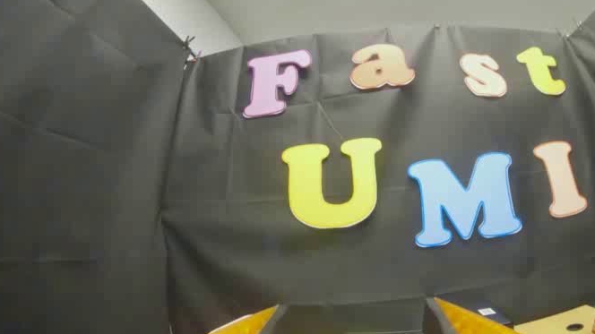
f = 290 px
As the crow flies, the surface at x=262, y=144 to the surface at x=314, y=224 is 409 mm.
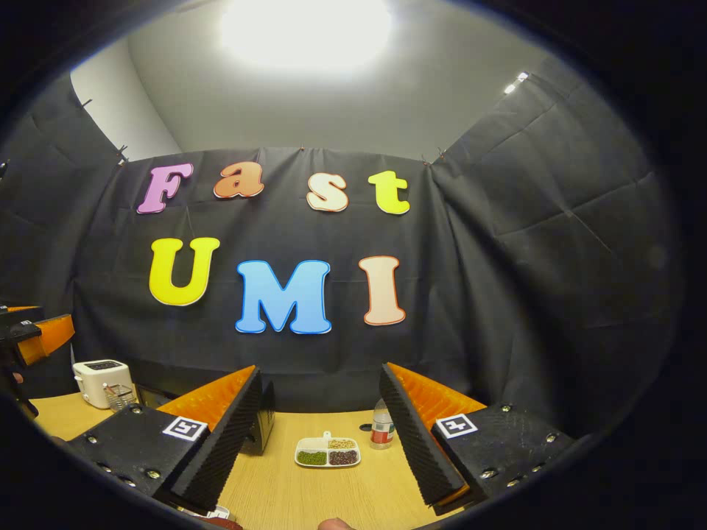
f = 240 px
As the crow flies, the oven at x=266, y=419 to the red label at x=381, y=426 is 277 mm.
